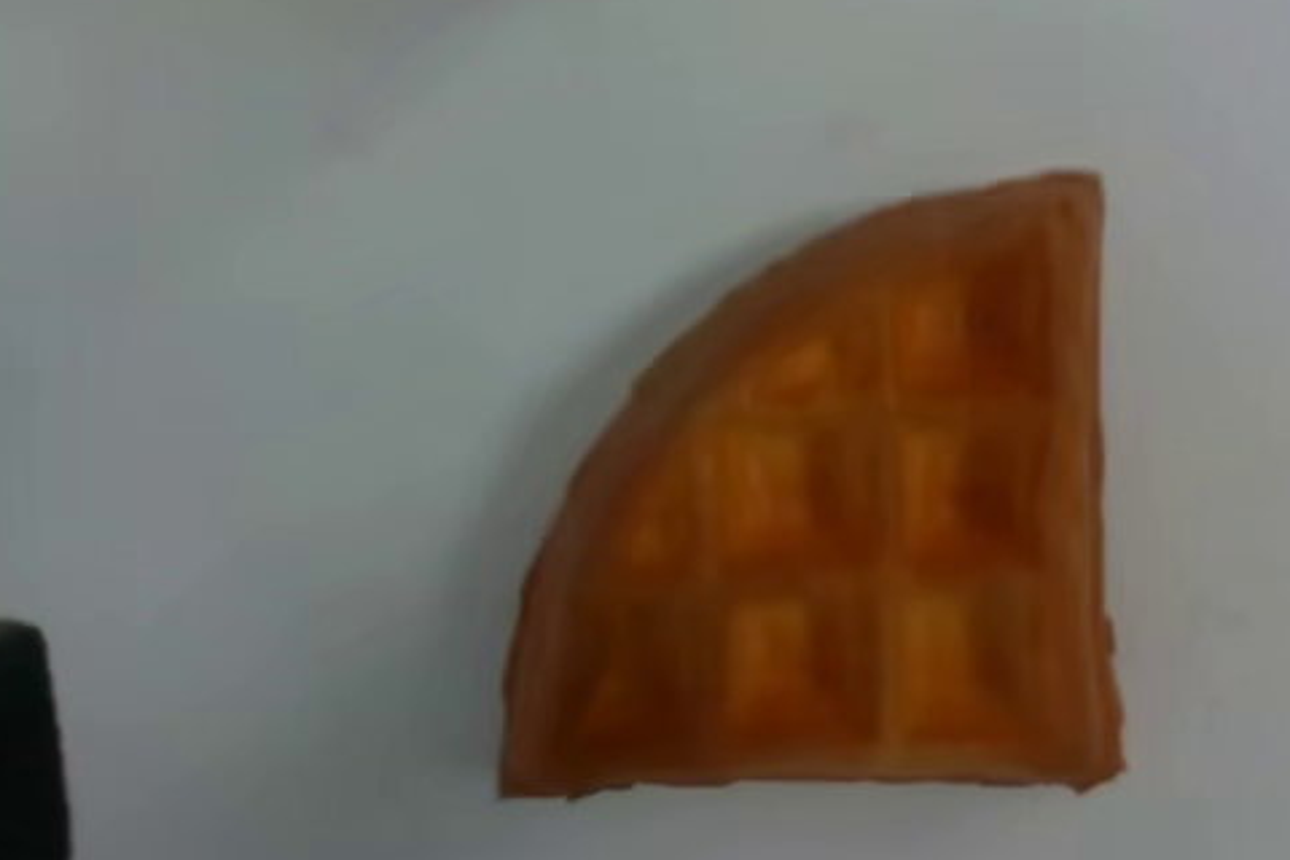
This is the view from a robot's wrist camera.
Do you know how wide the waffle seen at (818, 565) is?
6.7 cm
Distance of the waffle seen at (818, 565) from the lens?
20.6 cm
